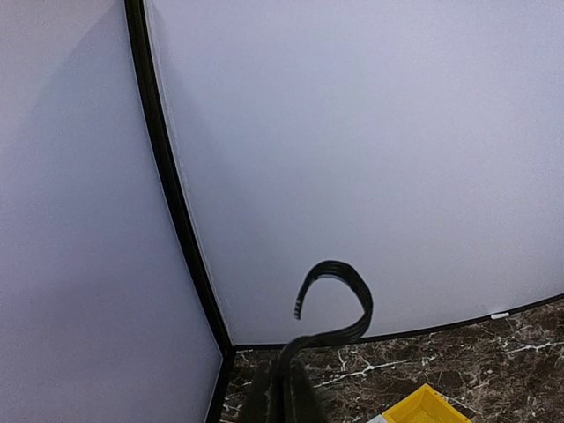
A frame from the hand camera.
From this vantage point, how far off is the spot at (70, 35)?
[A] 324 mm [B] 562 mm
[A] 324 mm
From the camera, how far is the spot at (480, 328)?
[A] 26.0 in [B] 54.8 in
[A] 26.0 in
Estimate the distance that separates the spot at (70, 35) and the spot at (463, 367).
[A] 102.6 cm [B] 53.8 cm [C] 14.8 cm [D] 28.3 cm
[A] 102.6 cm
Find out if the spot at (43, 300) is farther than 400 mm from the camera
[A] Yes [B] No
[B] No
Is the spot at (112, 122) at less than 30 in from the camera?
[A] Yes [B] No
[A] Yes
